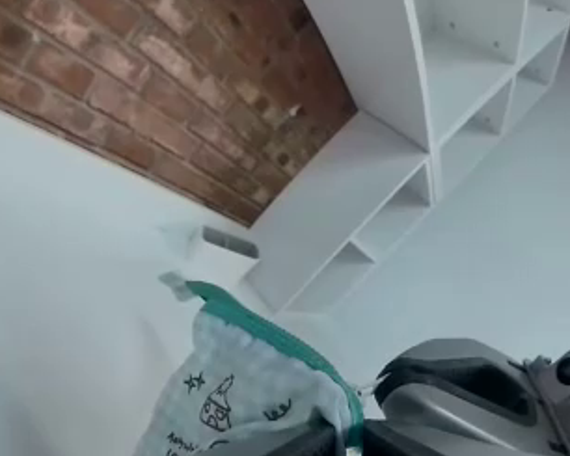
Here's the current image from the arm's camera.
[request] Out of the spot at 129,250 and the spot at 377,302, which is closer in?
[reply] Looks like the spot at 129,250.
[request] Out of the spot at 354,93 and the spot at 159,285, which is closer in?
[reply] Looks like the spot at 159,285.
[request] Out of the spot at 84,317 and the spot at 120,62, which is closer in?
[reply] Looks like the spot at 84,317.
